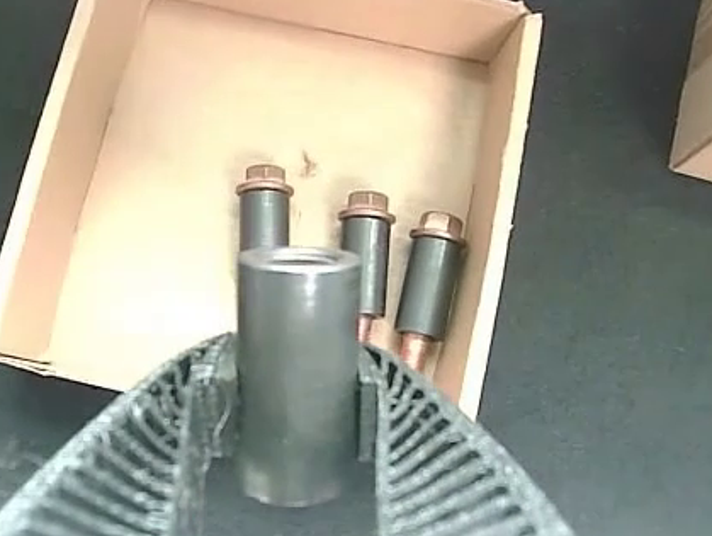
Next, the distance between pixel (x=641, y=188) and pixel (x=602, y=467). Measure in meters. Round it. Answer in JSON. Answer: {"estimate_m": 0.10}
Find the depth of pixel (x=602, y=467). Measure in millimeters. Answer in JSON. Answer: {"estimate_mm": 282}
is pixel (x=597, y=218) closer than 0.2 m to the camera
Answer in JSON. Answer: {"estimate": false}
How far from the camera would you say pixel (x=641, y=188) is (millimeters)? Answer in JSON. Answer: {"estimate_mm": 296}
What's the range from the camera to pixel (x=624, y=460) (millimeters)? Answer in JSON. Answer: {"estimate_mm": 283}
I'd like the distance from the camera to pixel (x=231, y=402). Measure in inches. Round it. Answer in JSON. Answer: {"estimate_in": 5}
